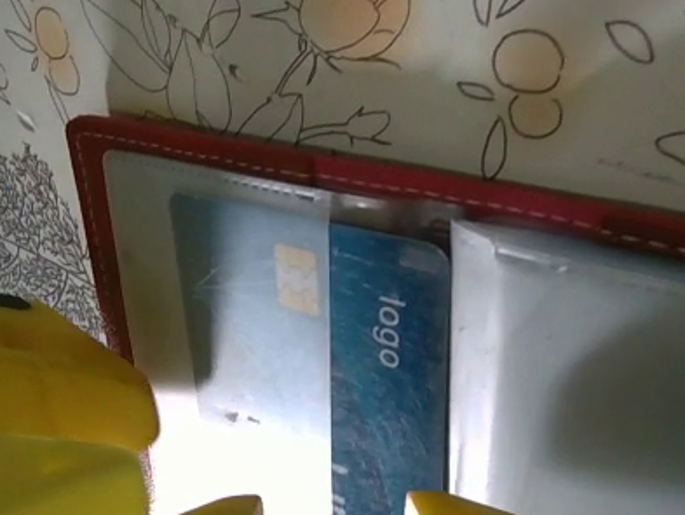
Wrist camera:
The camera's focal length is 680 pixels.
Prompt: I want to know how far the surface at (523, 486) is from the camera. (Unit: inches) Answer in JSON.
Response: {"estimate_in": 3.8}

Prompt: From where this photo was taken, how far away is the surface at (288, 322), in inches? Answer in JSON.
Response: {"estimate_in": 4.5}

Prompt: In this picture, how far from the camera is the surface at (351, 196), in inches? Answer in JSON.
Response: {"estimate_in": 4.0}

Prompt: Which has more distance from the camera: the surface at (183, 63) or the surface at (567, 430)? Answer in JSON.
Response: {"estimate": "surface at (183, 63)"}

Prompt: Estimate how far the surface at (288, 322) lies from the surface at (567, 430) in the physical scene. (Unit: inches) Answer in JSON.
Response: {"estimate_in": 1.9}

